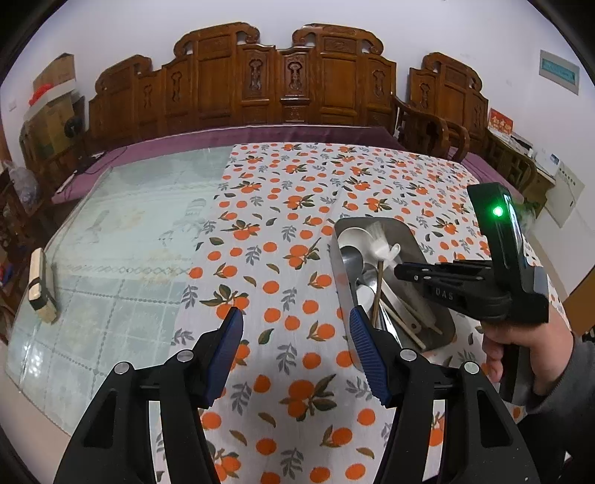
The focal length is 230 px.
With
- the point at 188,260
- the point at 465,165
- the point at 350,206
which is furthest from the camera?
the point at 465,165

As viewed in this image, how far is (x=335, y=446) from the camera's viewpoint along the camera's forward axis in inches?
6.84

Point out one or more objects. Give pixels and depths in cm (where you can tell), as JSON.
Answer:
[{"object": "white spoon", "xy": [351, 235], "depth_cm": 31.5}, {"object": "white fork", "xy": [378, 242], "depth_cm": 30.5}, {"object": "metal tray", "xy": [406, 242], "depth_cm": 32.6}, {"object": "small wooden block", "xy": [39, 287]}]

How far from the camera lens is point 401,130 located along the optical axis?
100.9 centimetres

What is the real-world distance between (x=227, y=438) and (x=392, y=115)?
150.8 cm

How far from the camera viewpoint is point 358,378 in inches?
8.99

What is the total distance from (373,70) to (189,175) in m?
1.198

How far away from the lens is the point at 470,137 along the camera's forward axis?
1119mm

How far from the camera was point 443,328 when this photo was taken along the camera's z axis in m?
0.223

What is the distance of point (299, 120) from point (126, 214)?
1056 millimetres

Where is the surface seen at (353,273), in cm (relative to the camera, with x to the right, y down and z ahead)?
(7.3, 2.7, 29.3)

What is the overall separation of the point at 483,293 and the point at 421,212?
363 millimetres

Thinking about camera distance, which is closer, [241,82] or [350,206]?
[350,206]

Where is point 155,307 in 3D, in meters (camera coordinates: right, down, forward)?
(-0.207, 0.079, 0.282)

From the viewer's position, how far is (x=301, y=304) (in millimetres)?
292

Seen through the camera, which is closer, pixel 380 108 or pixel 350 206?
pixel 350 206

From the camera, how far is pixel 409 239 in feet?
1.037

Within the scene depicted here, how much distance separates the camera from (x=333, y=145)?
0.650 meters
